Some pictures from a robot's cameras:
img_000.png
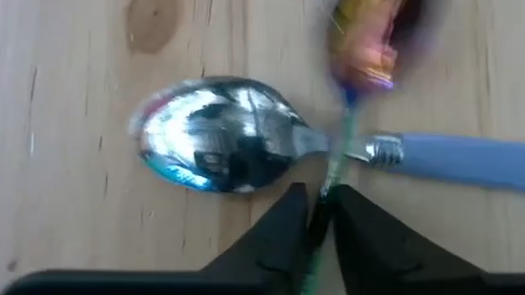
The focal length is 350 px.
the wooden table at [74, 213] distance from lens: 9 centimetres
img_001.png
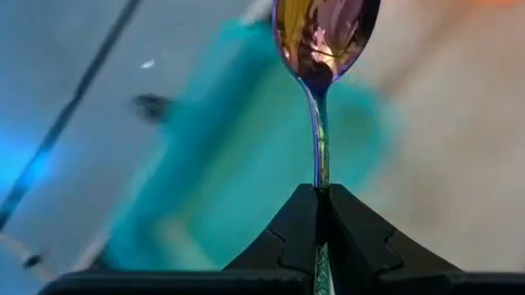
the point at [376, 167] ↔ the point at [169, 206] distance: 17 centimetres
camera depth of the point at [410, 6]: 23 centimetres
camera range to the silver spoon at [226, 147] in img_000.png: 8 centimetres
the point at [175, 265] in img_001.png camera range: 28 centimetres
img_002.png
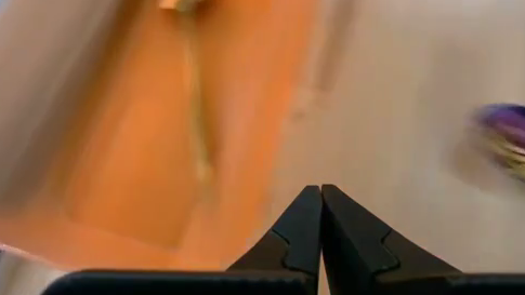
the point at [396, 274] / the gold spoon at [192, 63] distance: 18 centimetres
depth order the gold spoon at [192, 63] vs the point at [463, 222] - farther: the gold spoon at [192, 63]
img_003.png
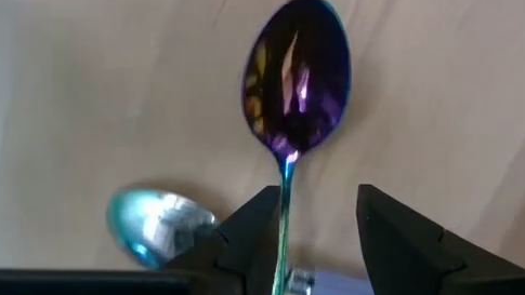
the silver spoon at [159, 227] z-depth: 13 centimetres
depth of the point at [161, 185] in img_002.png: 18 centimetres
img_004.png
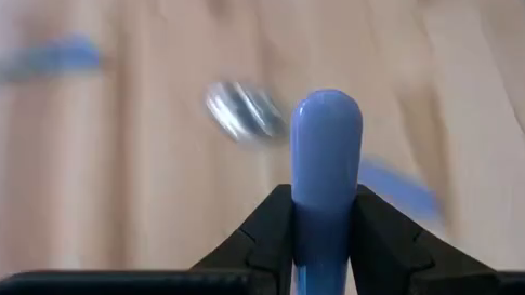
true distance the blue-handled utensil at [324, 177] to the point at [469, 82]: 21 centimetres
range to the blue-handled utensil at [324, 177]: 9 centimetres
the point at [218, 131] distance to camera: 24 centimetres
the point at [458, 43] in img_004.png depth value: 25 centimetres
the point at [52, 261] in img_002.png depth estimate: 18 centimetres
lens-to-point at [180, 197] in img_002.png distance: 18 centimetres
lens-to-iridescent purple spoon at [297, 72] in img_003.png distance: 10 centimetres
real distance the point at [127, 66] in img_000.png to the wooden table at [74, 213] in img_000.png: 4 centimetres
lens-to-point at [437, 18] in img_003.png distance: 11 centimetres
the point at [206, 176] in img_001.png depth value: 29 centimetres
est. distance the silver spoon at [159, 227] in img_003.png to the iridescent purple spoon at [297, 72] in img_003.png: 8 centimetres
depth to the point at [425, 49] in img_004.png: 25 centimetres
